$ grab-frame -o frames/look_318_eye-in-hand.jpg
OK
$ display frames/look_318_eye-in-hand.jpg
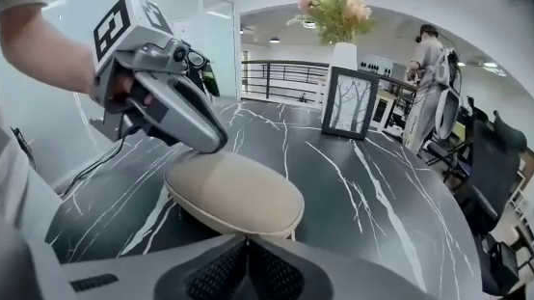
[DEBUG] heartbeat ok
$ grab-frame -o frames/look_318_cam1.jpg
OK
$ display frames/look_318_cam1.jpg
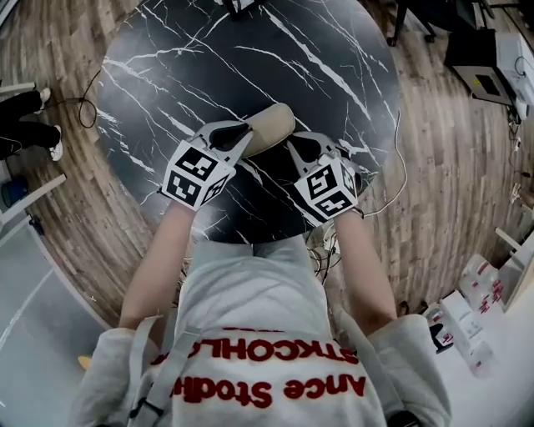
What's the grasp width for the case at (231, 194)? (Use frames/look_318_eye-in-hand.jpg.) approximately 7.4 centimetres
